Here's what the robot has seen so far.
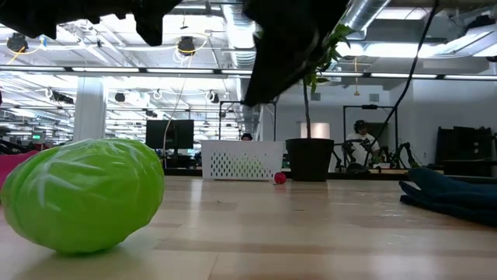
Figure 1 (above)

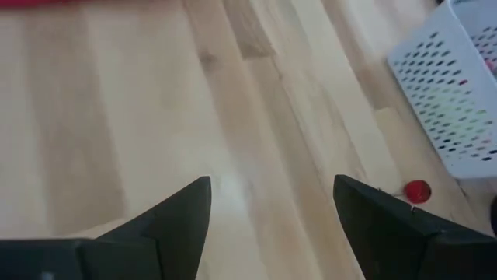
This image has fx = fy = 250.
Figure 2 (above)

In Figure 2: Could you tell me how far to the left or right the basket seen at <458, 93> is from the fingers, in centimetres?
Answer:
The off-center distance of the basket seen at <458, 93> from the gripper centerline is 20.3 centimetres to the right.
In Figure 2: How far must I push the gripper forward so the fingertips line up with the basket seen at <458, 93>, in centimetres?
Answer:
The approach depth from the fingertips to the basket seen at <458, 93> is about 16.2 centimetres.
